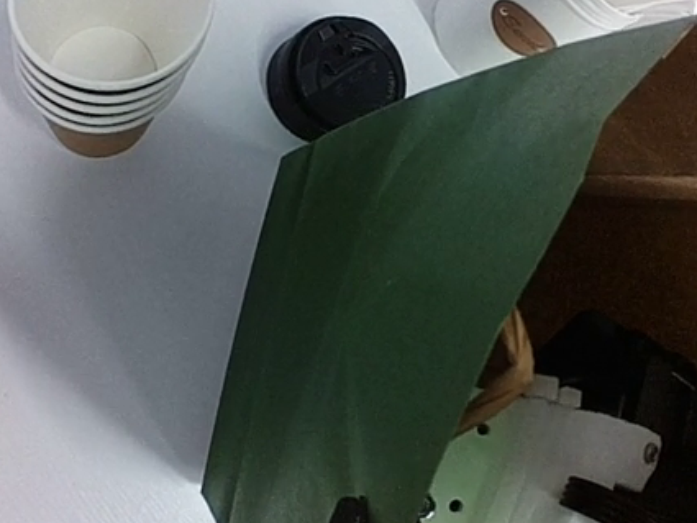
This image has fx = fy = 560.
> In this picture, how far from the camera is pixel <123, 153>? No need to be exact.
Pixel <123, 153> lies at roughly 32 centimetres from the camera.
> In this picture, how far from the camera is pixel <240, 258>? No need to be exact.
Pixel <240, 258> lies at roughly 35 centimetres from the camera.
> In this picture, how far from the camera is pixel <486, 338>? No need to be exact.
Pixel <486, 338> lies at roughly 8 centimetres from the camera.
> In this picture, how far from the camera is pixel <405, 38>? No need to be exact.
Pixel <405, 38> lies at roughly 43 centimetres from the camera.
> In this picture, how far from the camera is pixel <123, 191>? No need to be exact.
Pixel <123, 191> lies at roughly 32 centimetres from the camera.
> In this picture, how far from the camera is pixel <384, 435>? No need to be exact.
Pixel <384, 435> lies at roughly 9 centimetres from the camera.
